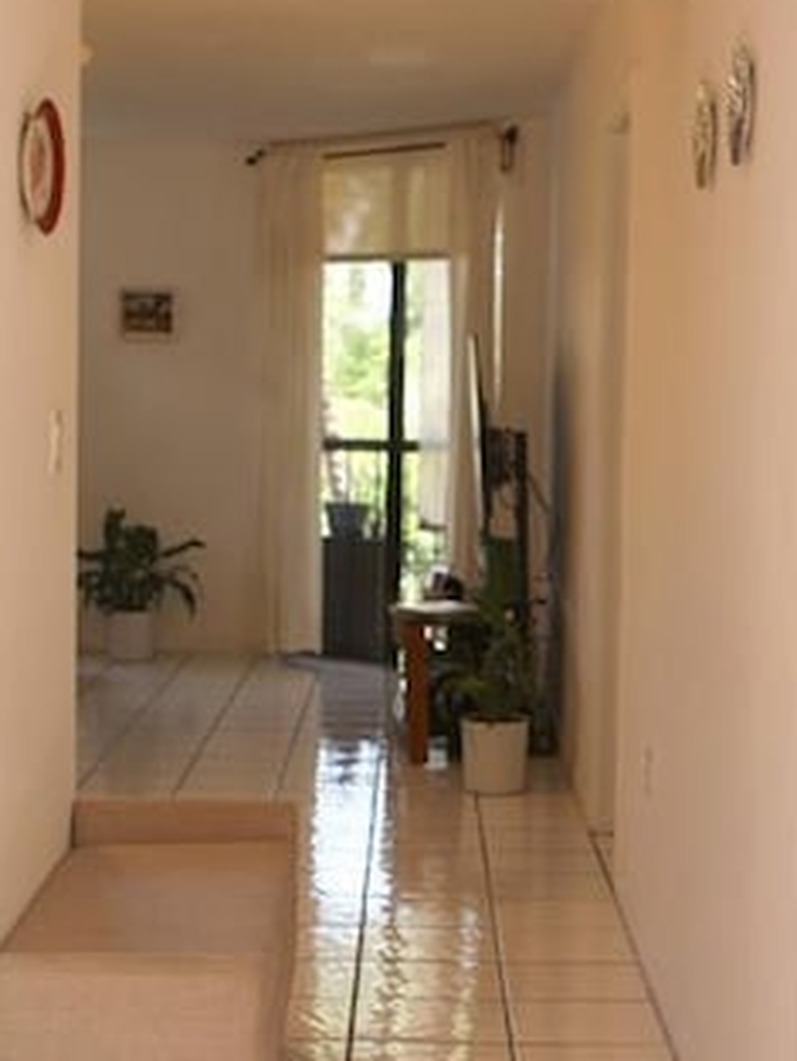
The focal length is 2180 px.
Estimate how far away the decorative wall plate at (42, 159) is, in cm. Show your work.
Opposite edges: (42, 97), (42, 237)
Physical size ≈ 24.7 cm
Size in the image = 237 - 97 = 140 px
Depth = focal length * physical size / size in the image = 2180 * 24.7 / 140 = 384.6 cm
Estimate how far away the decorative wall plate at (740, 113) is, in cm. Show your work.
Opposite edges: (743, 44), (738, 169)
Physical size ≈ 21.5 cm
Size in the image = sqrt((743 - 738)^2 + (169 - 44)^2) = 125 px
Depth = focal length * physical size / size in the image = 2180 * 21.5 / 125 = 375.0 cm
